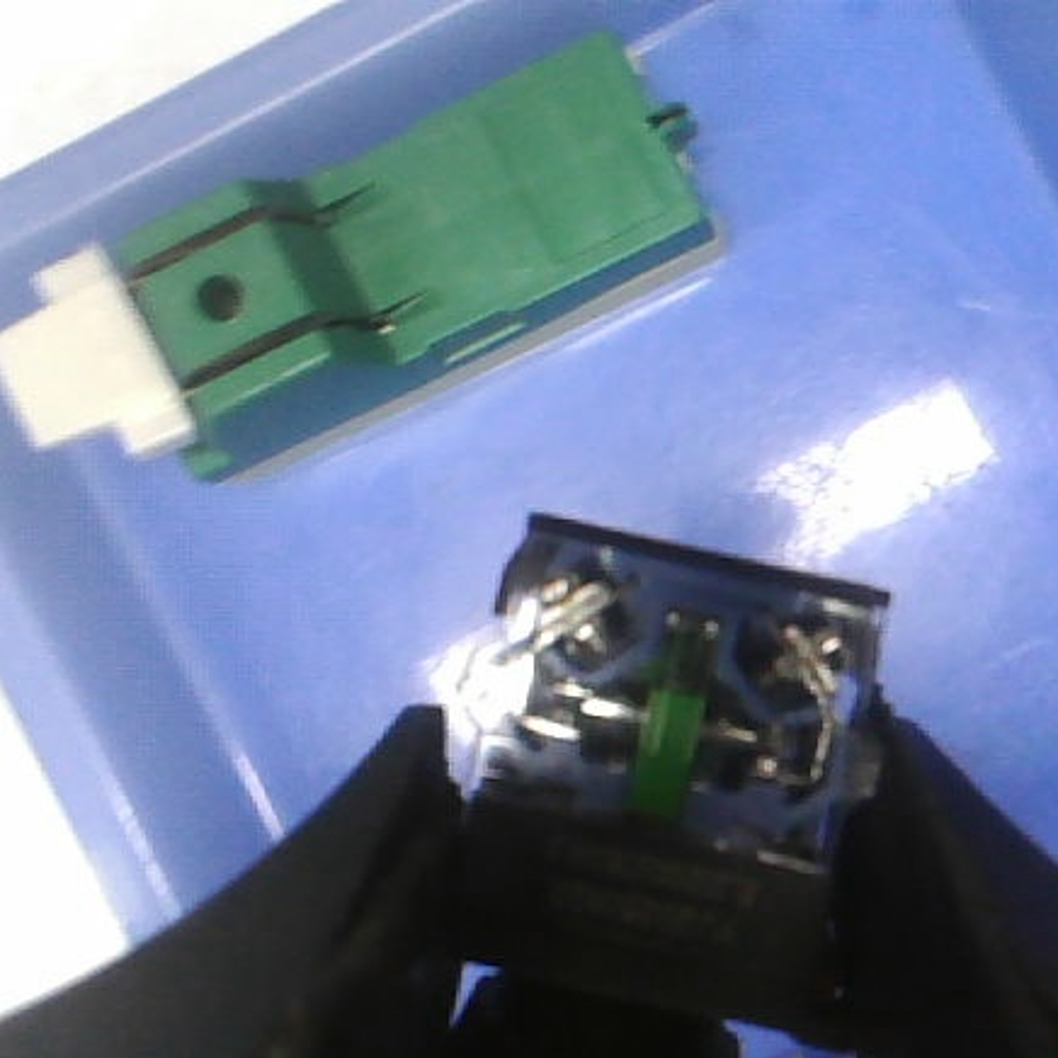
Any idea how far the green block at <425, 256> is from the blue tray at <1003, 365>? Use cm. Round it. Going straight from the green block at <425, 256> to the blue tray at <1003, 365> covers 12 centimetres.
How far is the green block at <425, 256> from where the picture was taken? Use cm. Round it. The depth of the green block at <425, 256> is 23 centimetres.
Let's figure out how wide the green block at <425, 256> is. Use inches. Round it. To grasp the green block at <425, 256>, the gripper must open about 2 inches.
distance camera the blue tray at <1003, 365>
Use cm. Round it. Relative to the camera, the blue tray at <1003, 365> sits at a depth of 25 centimetres.
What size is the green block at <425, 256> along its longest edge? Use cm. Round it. End to end, the green block at <425, 256> spans about 10 centimetres.
